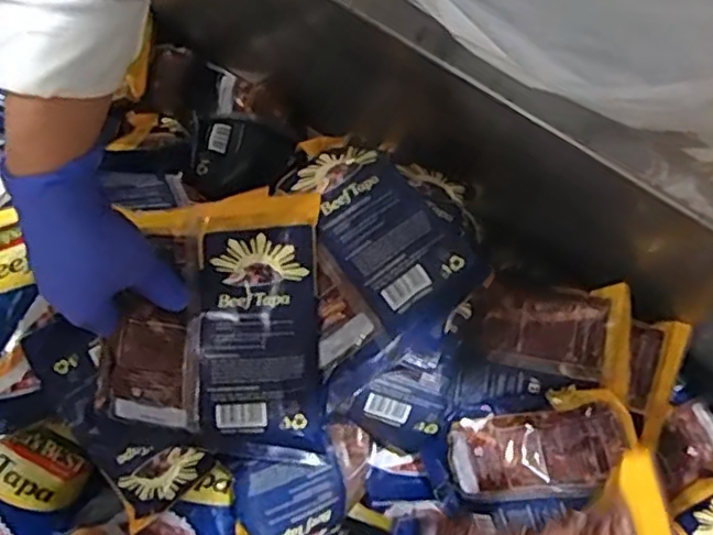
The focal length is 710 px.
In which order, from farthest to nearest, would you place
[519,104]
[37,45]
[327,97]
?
[327,97] > [519,104] > [37,45]

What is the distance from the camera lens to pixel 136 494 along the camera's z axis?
49.4 cm

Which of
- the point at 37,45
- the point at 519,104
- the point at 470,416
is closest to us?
the point at 37,45

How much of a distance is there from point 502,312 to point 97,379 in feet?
0.960

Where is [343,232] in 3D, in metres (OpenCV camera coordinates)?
(-0.009, -0.023, 0.456)

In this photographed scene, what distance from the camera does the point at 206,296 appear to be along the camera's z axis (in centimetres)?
44.9

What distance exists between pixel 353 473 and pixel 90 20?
1.177 feet

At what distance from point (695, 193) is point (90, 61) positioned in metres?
0.352

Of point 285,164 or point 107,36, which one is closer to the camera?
point 107,36

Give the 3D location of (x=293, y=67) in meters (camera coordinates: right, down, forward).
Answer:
(-0.059, -0.183, 0.642)

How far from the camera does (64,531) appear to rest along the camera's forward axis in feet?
1.744

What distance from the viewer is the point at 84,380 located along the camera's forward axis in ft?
1.620

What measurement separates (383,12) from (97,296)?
258 millimetres

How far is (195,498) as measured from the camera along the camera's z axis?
1.702 ft

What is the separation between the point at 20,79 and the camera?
330 millimetres

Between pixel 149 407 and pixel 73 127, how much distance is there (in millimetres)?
179

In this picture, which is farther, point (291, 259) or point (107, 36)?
point (291, 259)

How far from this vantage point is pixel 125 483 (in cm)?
49.3

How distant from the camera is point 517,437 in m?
0.522

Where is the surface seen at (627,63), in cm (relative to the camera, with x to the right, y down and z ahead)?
(9.2, -7.0, 24.3)

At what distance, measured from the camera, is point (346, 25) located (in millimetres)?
627

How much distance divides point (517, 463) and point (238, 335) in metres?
0.227

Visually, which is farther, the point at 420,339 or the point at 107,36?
the point at 420,339
